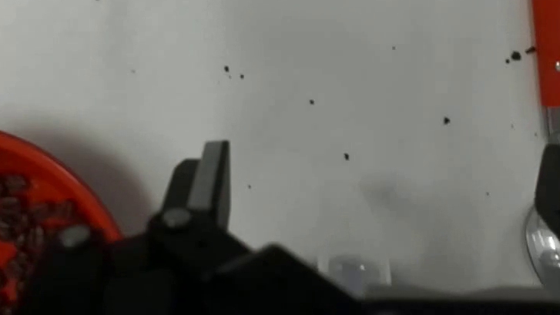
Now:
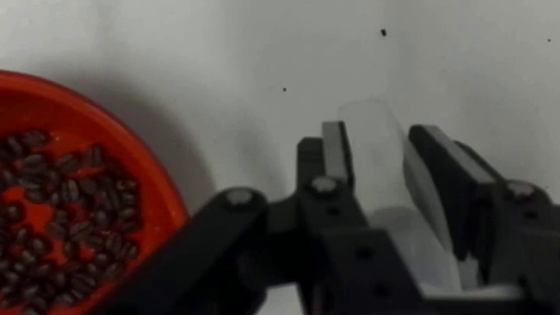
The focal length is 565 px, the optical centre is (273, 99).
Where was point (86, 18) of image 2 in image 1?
[89, 87]
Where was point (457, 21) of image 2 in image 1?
[412, 160]
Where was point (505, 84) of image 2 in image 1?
[444, 223]
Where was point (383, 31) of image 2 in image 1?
[346, 156]
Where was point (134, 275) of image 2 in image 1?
on the gripper
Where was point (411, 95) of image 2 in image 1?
[361, 215]
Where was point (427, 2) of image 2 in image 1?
[390, 139]
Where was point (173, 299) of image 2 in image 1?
on the gripper
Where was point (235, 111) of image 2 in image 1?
hidden
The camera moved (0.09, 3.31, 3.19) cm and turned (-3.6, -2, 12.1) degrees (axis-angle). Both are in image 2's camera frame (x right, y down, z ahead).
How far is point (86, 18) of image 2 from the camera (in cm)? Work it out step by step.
In image 1: (89, 87)
Lens distortion: small
Without the rotation = (89, 87) rotated by (3.6, 2, -12.1) degrees = (108, 88)
Shift in y = 88 - 18 = 70 px
Pixels from centre = 88 - 99 = -11 px
Depth = (focal length × move down - pixels from centre × move ahead) / shift = (565 × 3.31 - (-11) × 3.19) / 70 = (1870.15 - (-35.09)) / 70 = 1905.24 / 70 = 27.2 cm
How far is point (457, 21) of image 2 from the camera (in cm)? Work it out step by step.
In image 1: (412, 160)
Lens distortion: small
Without the rotation = (412, 160) rotated by (3.6, 2, -12.1) degrees = (439, 92)
Shift in y = 92 - 21 = 71 px
Pixels from centre = 92 - 99 = -7 px
Depth = (focal length × move down - pixels from centre × move ahead) / shift = (565 × 3.31 - (-7) × 3.19) / 71 = (1870.15 - (-22.33)) / 71 = 1892.48 / 71 = 26.7 cm
